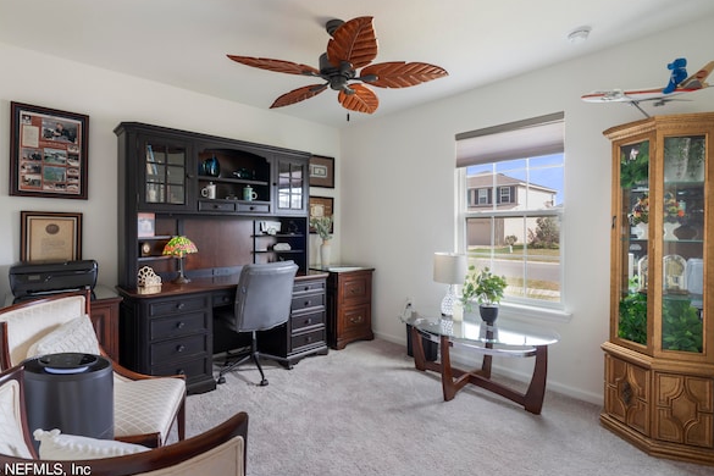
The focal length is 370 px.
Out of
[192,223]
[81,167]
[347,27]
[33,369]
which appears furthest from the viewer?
[192,223]

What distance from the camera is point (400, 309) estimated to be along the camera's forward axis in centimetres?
419

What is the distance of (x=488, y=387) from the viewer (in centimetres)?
294

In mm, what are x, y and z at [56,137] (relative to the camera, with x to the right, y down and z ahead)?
(-2335, -783, 2781)

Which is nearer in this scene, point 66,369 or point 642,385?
point 66,369

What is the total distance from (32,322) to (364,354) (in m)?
2.81

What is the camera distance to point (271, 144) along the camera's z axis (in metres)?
4.15

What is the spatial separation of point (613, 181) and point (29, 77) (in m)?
4.29

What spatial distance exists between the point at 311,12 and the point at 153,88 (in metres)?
1.91

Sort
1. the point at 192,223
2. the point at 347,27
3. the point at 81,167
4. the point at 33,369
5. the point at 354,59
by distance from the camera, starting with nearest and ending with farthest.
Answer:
the point at 33,369 → the point at 347,27 → the point at 354,59 → the point at 81,167 → the point at 192,223

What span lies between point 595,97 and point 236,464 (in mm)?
2597

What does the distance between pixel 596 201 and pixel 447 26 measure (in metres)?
1.70

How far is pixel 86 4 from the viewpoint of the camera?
2.11 meters

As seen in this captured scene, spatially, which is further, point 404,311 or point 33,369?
point 404,311

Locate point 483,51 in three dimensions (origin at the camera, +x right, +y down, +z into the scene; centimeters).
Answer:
(94, -139, 275)

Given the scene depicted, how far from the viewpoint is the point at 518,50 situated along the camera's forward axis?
274cm

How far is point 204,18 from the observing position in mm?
2272

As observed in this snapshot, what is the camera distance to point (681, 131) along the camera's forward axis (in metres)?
2.23

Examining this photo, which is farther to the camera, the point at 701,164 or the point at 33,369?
the point at 701,164

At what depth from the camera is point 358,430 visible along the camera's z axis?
2405 mm

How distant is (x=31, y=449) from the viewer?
1.01 m

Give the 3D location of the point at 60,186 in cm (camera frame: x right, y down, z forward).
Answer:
(-232, -41, 281)

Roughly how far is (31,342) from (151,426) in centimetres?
69
